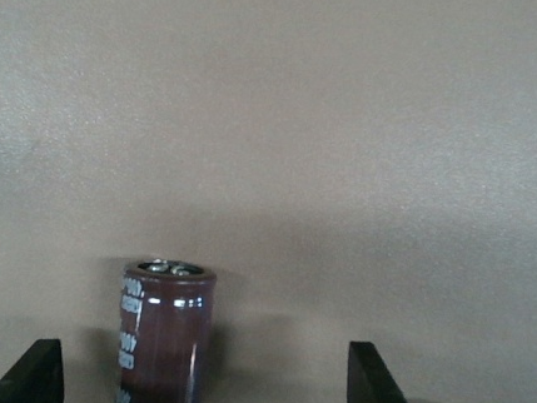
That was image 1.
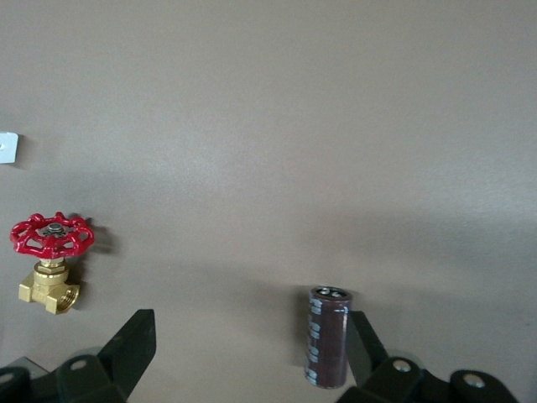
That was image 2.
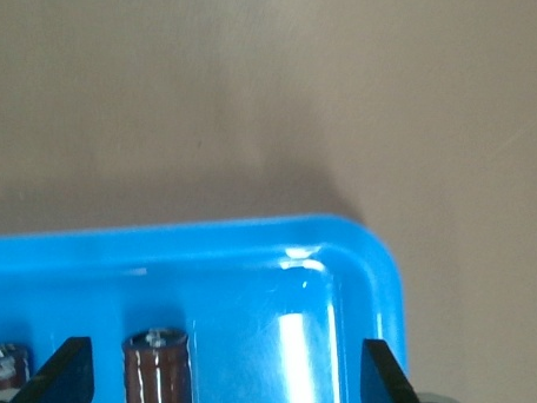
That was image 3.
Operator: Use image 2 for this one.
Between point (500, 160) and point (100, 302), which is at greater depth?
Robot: Point (100, 302) is further.
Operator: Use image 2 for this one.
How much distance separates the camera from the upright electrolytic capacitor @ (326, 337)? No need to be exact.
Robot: Depth: 215 mm.
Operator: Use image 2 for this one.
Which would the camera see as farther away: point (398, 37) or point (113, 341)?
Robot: My answer is point (398, 37).
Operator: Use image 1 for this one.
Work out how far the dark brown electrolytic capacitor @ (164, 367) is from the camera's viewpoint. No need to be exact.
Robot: The dark brown electrolytic capacitor @ (164, 367) sits about 141 mm away.
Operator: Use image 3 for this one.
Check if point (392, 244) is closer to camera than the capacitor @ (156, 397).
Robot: nope
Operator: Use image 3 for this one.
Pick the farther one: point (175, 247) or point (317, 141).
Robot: Looks like point (317, 141).
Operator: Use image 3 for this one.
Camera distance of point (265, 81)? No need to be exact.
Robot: Depth: 223 mm.
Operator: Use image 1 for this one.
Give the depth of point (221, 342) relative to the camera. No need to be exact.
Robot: Estimated at 172 mm.
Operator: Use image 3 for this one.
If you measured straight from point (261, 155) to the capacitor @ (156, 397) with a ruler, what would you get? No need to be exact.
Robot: 118 mm or so.
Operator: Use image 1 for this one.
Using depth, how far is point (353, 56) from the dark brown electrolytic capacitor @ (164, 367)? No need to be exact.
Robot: It's about 121 mm.
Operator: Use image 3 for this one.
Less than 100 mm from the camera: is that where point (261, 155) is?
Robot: nope
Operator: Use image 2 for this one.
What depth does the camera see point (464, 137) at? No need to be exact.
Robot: Point (464, 137) sits about 226 mm away.
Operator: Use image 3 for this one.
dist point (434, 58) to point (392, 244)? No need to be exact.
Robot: Roughly 95 mm in a straight line.
